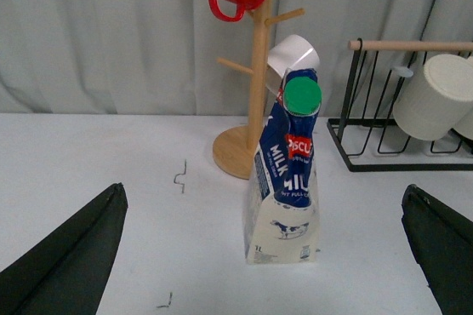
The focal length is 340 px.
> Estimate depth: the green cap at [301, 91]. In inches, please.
roughly 10.0 inches
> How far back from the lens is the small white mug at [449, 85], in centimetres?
roughly 41.1 centimetres
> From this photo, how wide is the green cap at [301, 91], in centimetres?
roughly 2.9 centimetres
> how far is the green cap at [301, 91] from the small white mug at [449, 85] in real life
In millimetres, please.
roughly 267 millimetres
